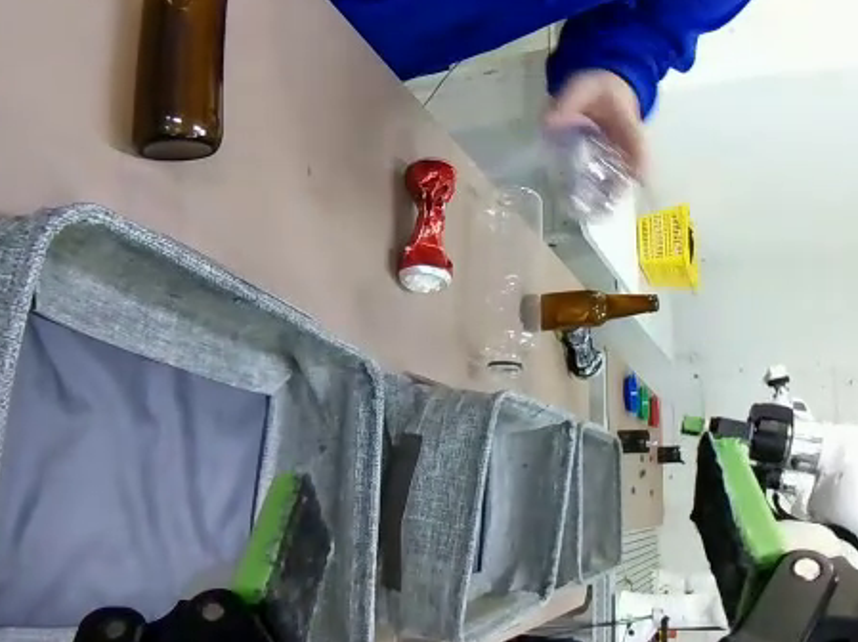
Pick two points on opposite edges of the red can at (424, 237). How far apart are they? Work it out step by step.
Actual span: about 13.0 cm
Endpoints: (422, 293), (428, 160)
Apparent span = sqrt((428 - 422)^2 + (293 - 160)^2) = 133 px
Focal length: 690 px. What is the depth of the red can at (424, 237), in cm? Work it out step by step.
Depth = focal length * actual span / apparent span = 690 * 13.0 / 133 = 67.4 cm
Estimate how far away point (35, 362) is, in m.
0.29
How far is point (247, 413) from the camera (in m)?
0.44
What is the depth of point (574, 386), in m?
1.19
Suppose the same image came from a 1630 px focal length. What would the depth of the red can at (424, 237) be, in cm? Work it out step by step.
Depth = focal length * actual span / apparent span = 1630 * 13.0 / 133 = 159.3 cm
